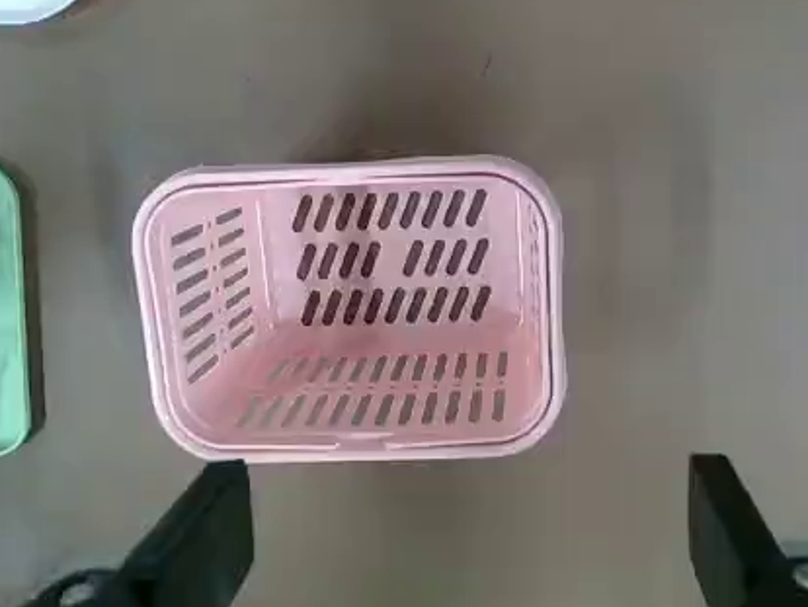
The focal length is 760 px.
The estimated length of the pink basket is 272 millimeters.
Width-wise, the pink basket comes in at 191 millimeters.
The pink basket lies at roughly 643 millimeters from the camera.
